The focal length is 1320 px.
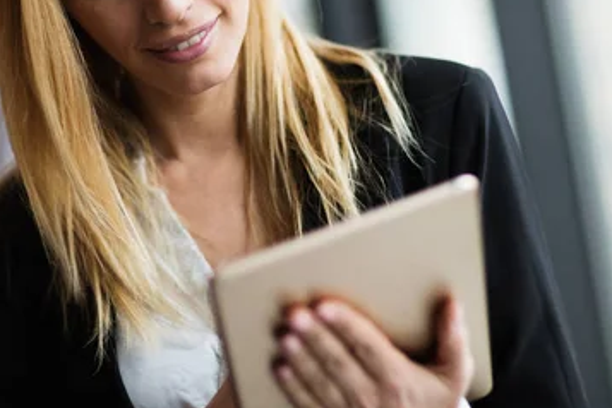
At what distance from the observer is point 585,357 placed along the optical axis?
2.42 m

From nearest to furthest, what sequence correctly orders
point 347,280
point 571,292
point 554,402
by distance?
point 347,280, point 554,402, point 571,292

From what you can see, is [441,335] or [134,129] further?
[134,129]

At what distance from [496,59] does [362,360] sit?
60.3 inches

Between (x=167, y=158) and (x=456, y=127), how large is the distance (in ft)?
1.06

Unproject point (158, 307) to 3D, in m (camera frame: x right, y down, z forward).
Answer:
(-0.14, 0.10, 1.28)

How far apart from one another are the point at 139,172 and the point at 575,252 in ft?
4.03

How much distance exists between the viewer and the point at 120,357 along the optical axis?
4.22ft

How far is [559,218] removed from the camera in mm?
2404

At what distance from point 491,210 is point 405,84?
165 mm

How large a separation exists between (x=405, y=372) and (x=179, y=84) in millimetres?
391

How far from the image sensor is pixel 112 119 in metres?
1.40

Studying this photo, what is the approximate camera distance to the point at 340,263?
0.96 metres

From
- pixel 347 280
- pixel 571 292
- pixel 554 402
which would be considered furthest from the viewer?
pixel 571 292

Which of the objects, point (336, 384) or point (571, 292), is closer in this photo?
point (336, 384)

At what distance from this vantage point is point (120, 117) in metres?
1.40

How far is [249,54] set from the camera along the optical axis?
1335mm

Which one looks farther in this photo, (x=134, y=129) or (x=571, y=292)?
(x=571, y=292)

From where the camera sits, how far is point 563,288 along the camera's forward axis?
242 cm

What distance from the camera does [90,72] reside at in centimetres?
138

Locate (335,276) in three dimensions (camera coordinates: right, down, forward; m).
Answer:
(0.02, 0.05, 0.97)

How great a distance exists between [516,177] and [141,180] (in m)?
0.38

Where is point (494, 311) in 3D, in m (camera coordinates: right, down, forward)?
(0.17, 0.10, 1.21)
